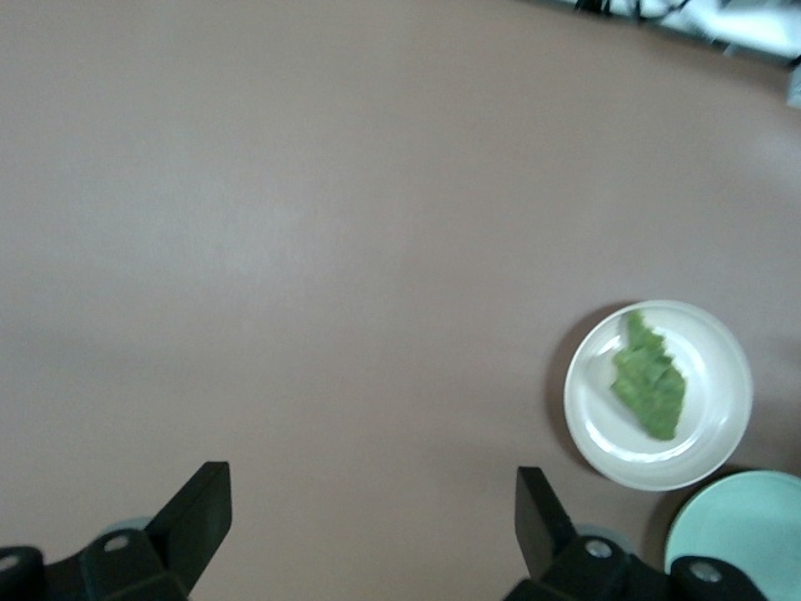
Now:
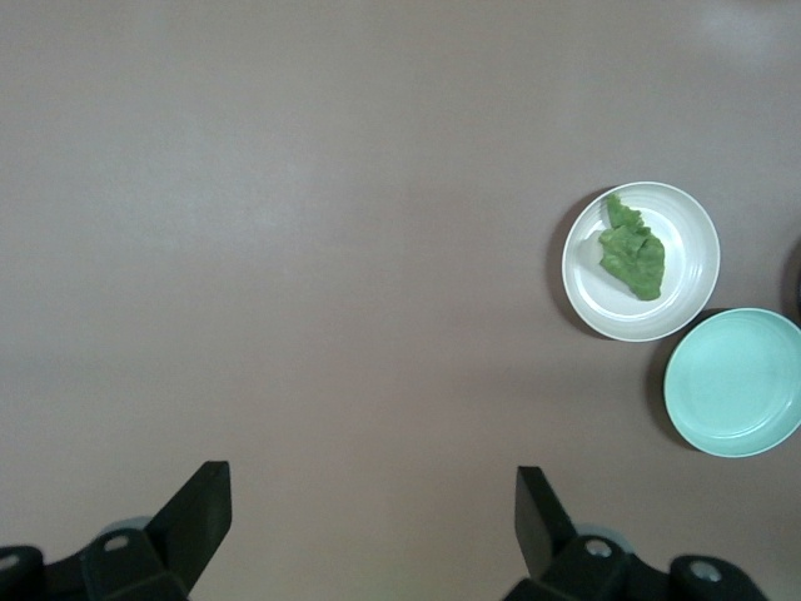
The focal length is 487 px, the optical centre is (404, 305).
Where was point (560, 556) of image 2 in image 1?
on the gripper
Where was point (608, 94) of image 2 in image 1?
[645, 200]
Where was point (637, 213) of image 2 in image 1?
[660, 338]
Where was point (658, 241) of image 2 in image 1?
[680, 374]
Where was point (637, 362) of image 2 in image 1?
[634, 516]
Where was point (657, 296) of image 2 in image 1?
[671, 437]
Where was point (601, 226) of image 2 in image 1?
[617, 343]
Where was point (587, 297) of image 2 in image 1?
[589, 423]
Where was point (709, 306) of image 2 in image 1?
[731, 462]
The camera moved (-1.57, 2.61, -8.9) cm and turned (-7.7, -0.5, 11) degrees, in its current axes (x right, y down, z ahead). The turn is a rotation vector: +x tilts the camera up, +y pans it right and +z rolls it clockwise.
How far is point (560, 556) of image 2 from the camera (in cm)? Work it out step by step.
Match in image 1: it moves with the camera, so can't triangulate
Depth ≈ 10.5 cm
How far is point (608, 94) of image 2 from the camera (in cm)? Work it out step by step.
Match in image 1: (645, 200)
Lens distortion: small
With the camera's turn undone = (645, 200) rotated by (7.7, 0.5, -11) degrees = (629, 81)
Shift in x = 629 - 608 = 21 px
Pixels from centre = 629 - 404 = 225 px
Depth = (focal length · move right - pixels from centre · move ahead) / shift = (487 · (-1.57) - 225 · (-8.9)) / 21 = (-764.59 - (-2002.5)) / 21 = 1237.91 / 21 = 58.9 cm
